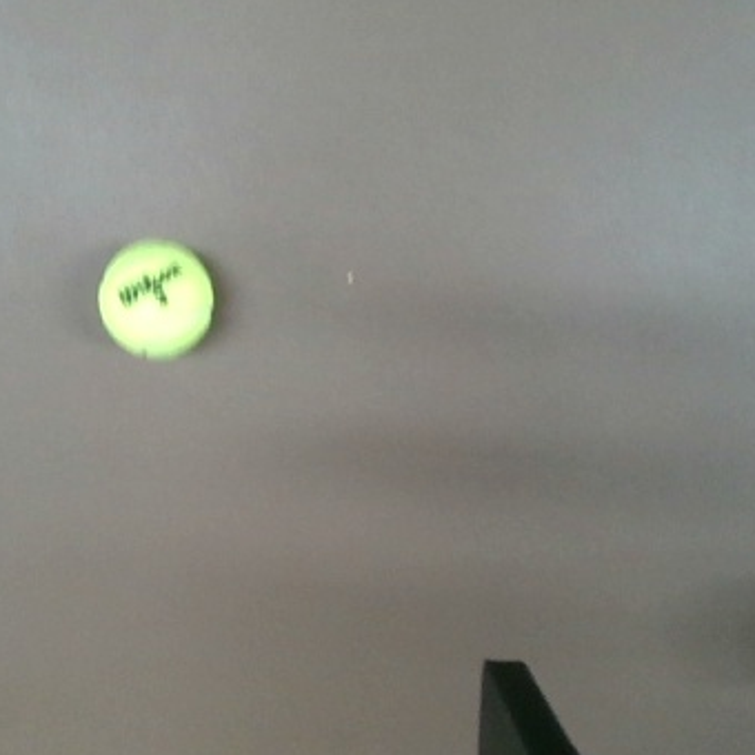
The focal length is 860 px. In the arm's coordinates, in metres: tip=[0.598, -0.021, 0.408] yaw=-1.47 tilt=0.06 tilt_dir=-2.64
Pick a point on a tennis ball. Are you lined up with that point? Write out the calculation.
Tennis ball: pixel (154, 294)
Spot straight below the gripper: (253, 391)
Gap right in the picture ~ -0.055 m
Gap up in the picture ~ 0.068 m
Picture right, in the arm's axes = (cos(yaw), sin(yaw)) = (cos(-1.47), sin(-1.47)) = (0.101, -0.995)
Picture up, in the arm's axes = (-sin(yaw), cos(yaw)) = (0.995, 0.101)
Move = gap right * picture right + gap up * picture up = -0.055 * (0.101, -0.995) + 0.068 * (0.995, 0.101) = (0.062, 0.062) m
Target = tip + move = (0.598, -0.021) + (0.062, 0.062) = (0.660, 0.041) m
Distance to move = sqrt(0.062**2 + 0.062**2) = 0.088 m
Lined up (within 0.02 m)? 0.088 >= 0.02, so no
